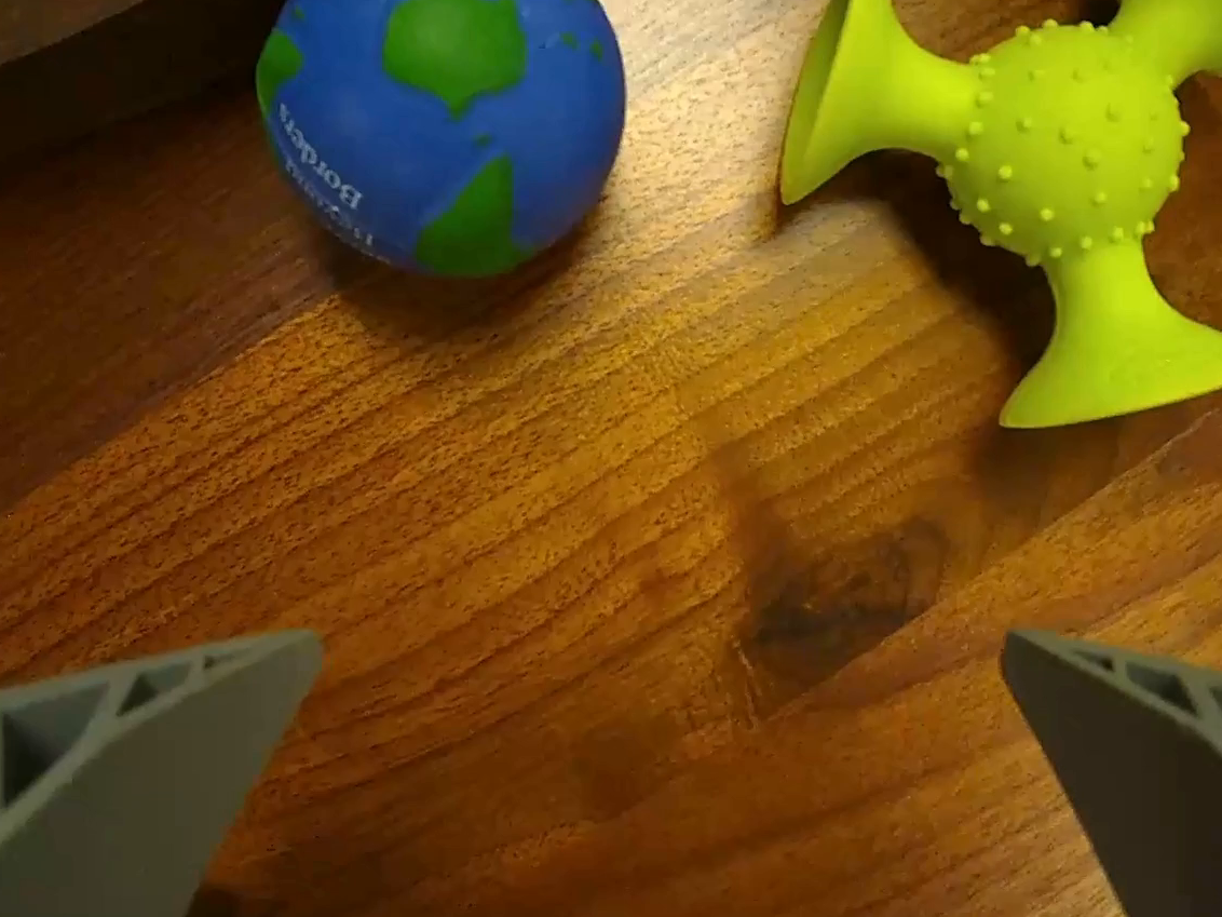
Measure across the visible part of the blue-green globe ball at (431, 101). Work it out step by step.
Real span ~ 6.0 cm
Endpoints: (287, 174), (605, 15)
Apparent span = sqrt((605 - 287)**2 + (174 - 15)**2) = 356 px
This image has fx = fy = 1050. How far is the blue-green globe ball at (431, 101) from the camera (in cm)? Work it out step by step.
Depth = focal length * real span / apparent span = 1050 * 6.0 / 356 = 17.7 cm
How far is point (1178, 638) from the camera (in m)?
0.228
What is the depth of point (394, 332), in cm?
22.1
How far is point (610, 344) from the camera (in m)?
0.223
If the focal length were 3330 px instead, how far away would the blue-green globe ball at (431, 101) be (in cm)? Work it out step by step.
Depth = focal length * real span / apparent span = 3330 * 6.0 / 356 = 56.1 cm
